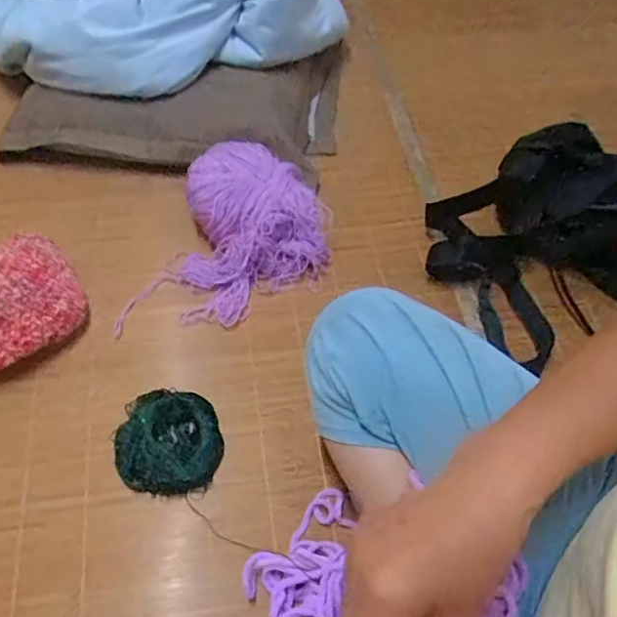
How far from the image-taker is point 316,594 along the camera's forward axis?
0.479 meters

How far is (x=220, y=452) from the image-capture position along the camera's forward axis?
0.581 m

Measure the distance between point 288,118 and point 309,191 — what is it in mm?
207

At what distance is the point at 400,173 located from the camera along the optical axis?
2.735ft

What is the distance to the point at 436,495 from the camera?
0.995ft

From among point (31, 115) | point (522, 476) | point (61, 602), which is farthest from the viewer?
point (31, 115)

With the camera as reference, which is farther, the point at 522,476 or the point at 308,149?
the point at 308,149

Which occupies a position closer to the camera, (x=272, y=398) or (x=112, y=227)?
(x=272, y=398)

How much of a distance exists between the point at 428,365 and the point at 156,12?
621mm

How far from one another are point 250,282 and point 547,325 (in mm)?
366

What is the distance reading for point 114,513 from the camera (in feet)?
1.764

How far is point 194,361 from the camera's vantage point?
0.636m

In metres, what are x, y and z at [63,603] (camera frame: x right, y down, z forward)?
(-0.224, 0.271, 0.487)

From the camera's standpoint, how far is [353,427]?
0.478 metres

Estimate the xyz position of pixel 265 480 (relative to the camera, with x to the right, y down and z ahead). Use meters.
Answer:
(-0.045, 0.179, 0.568)

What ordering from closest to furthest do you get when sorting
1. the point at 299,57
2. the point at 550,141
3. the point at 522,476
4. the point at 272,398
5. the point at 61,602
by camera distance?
the point at 522,476 < the point at 61,602 < the point at 272,398 < the point at 550,141 < the point at 299,57

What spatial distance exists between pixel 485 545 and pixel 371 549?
0.192 feet

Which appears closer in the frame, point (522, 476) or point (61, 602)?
point (522, 476)

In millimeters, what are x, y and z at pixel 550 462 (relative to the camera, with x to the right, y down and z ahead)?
(137, 88, 320)

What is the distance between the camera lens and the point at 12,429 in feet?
1.907

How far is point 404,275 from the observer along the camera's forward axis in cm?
73.8

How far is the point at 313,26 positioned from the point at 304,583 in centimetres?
76.0

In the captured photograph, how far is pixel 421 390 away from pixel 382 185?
427mm
